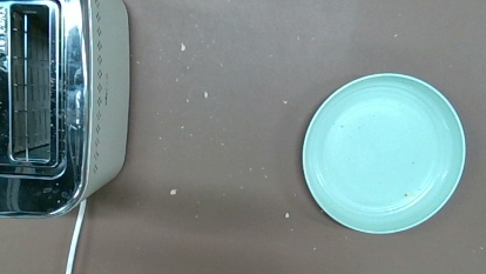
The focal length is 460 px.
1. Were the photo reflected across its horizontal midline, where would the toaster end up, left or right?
left
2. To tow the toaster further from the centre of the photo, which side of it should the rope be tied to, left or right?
left
